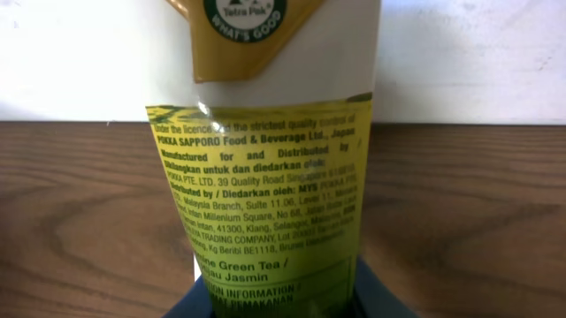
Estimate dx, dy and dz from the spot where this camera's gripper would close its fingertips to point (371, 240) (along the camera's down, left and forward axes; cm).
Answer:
(2.7, -6.9, 12.0)

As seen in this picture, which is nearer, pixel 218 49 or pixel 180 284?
pixel 218 49

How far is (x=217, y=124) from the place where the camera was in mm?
48

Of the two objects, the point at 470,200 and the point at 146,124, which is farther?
the point at 146,124

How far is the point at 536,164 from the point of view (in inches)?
8.76

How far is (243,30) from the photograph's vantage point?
0.05 m

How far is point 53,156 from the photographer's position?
0.27 meters

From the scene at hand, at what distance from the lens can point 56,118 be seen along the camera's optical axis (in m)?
0.28

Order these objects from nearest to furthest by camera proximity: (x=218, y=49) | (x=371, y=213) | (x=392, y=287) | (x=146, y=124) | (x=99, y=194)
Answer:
1. (x=218, y=49)
2. (x=392, y=287)
3. (x=371, y=213)
4. (x=99, y=194)
5. (x=146, y=124)

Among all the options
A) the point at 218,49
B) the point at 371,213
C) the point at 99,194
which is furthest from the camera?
the point at 99,194

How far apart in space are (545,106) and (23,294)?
42.6 cm

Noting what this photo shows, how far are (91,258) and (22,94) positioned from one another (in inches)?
6.10

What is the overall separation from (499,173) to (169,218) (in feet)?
0.87

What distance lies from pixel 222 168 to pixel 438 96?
0.713ft

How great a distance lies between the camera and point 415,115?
23.8 centimetres

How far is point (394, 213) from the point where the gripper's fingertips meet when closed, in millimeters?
154

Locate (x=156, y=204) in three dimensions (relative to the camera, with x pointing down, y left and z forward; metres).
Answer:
(0.039, 0.104, 0.238)

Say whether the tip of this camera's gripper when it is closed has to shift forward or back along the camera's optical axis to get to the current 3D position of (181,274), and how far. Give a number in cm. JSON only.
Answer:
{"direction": "forward", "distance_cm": 12.1}

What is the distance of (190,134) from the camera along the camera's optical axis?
5.0cm

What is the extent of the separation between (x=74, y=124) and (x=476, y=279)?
1.207ft

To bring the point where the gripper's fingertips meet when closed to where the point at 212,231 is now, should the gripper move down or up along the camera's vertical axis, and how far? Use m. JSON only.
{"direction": "up", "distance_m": 0.021}

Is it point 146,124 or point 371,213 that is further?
point 146,124

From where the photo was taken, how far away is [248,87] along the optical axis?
4.8cm

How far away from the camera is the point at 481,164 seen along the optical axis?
0.746ft

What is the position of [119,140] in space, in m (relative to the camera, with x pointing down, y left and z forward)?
(-0.016, 0.150, 0.266)

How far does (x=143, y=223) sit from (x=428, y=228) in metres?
0.22

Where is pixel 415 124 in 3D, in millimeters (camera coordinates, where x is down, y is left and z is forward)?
(-29, -116, 245)
